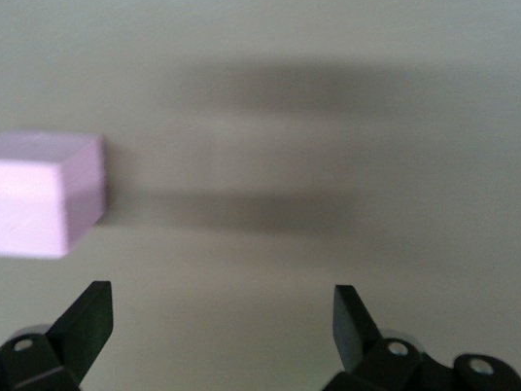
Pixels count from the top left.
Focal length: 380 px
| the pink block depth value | 21.0 cm. |
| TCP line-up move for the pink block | 11.4 cm left and 4.3 cm up. |
